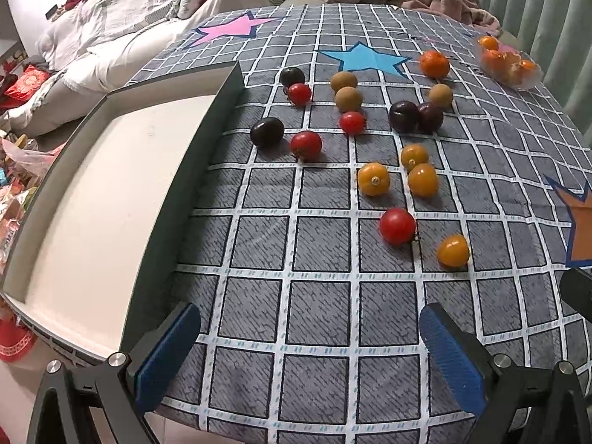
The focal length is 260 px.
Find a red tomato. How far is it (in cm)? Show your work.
Position in the image: (396, 224)
Opposite edges: (390, 209), (405, 243)
Apparent span = sqrt((405 - 390)**2 + (243 - 209)**2) = 37 px
Actual span ~ 2.2 cm
Depth = focal length * actual span / apparent span = 260 * 2.2 / 37 = 15.5 cm
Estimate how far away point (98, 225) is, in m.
0.175
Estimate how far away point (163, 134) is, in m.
0.228
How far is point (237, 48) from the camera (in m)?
0.336
